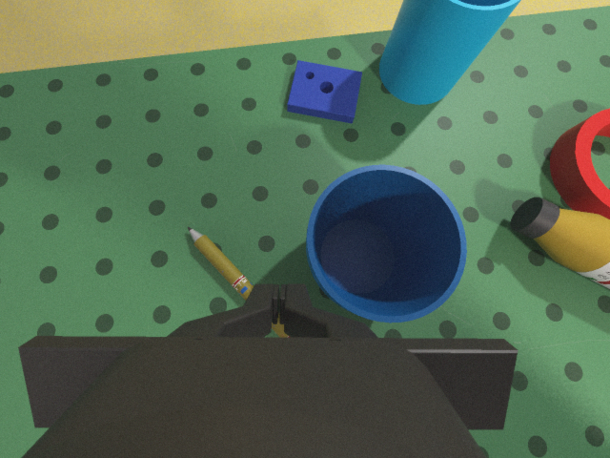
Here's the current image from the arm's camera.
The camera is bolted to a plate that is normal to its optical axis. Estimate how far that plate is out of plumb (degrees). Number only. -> 77
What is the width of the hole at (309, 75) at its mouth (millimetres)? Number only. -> 8
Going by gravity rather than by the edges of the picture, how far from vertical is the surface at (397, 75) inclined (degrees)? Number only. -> 0
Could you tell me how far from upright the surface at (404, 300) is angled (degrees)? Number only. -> 7
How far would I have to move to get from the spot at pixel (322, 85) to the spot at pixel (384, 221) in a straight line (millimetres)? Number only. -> 140
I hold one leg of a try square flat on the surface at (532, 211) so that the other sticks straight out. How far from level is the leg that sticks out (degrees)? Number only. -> 0
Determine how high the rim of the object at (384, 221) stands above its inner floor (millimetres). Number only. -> 73
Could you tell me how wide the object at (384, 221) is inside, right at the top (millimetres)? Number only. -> 83
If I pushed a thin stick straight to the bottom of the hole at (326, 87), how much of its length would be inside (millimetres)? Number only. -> 9
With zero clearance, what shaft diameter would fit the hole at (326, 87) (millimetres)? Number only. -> 12
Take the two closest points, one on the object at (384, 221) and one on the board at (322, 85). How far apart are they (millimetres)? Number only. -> 85
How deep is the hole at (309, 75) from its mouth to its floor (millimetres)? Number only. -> 5
